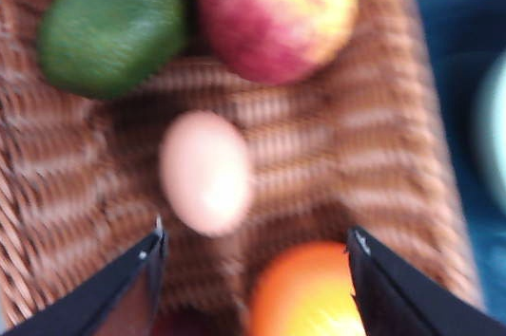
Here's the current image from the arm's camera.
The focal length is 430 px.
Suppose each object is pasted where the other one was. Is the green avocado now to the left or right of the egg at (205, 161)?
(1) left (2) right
2
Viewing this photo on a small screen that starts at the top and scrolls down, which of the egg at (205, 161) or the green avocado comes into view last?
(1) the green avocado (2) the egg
2
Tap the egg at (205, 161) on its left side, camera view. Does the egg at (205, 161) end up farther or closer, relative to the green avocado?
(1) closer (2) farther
2
